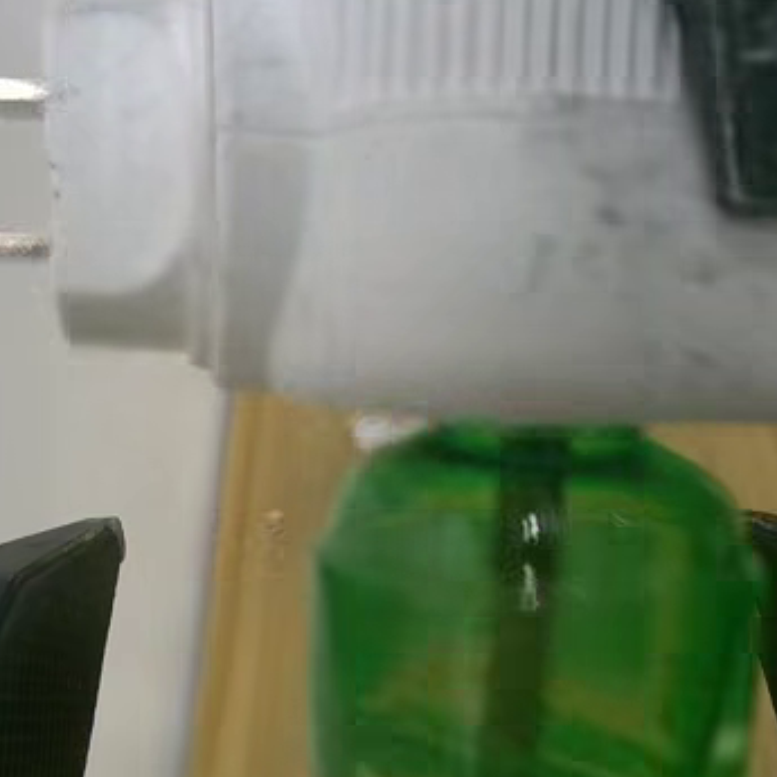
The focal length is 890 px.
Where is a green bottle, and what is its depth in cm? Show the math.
Pixel: (532, 676)
Edge pixels: (316, 650), (753, 656)
Size in pixels = √((753 - 316)² + (656 - 650)²) = 437 px
True size ≈ 4.2 cm
Distance = focal length × true size / size in pixels = 890 × 4.2 / 437 = 8.6 cm
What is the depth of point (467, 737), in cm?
8.0
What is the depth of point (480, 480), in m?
0.080
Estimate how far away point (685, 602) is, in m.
0.080
